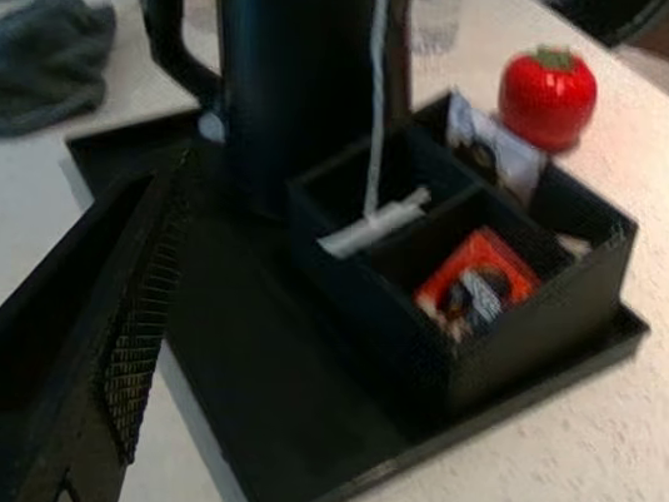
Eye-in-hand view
The z-distance from the camera to the spot at (305,204) is 18.9 inches.
Between the spot at (363,356) and the spot at (305,204), the distance is 3.7 inches.
The direct distance between the spot at (166,113) and the spot at (647,306) works out to 15.7 inches.
Comparing the spot at (93,420) and the spot at (638,14), the more distant object is the spot at (638,14).
Of the pair the spot at (589,364) and the spot at (166,113), the one farther out is the spot at (166,113).
